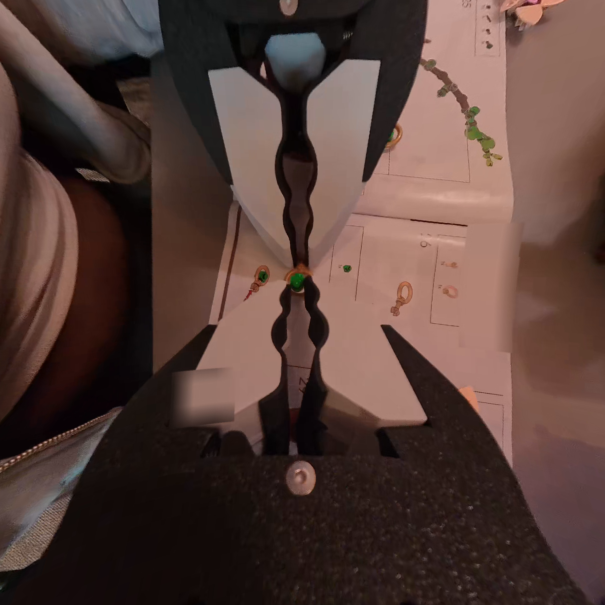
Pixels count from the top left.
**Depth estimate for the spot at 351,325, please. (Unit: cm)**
9.4 centimetres.

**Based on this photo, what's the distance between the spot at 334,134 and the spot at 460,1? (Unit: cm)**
21.3 centimetres.

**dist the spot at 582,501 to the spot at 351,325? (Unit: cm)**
16.1 centimetres.

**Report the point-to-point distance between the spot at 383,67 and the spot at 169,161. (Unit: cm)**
14.7 centimetres.

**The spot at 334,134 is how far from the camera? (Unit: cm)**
10.6 centimetres.

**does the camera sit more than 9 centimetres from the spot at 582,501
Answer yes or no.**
Yes.

